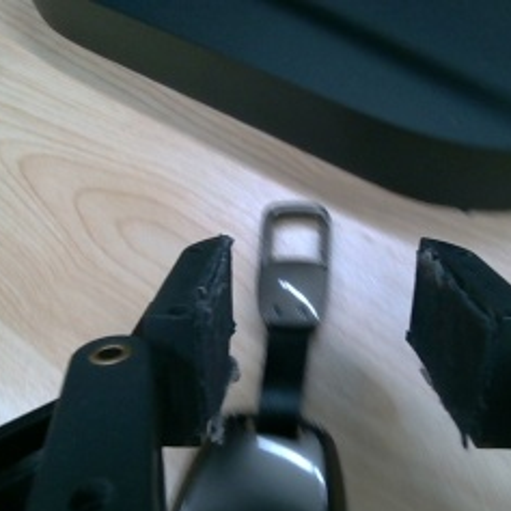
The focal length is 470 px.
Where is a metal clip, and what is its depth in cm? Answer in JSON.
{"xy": [292, 277], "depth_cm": 13.8}
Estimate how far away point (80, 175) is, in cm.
16.6
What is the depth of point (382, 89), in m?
0.17
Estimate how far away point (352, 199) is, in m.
0.15
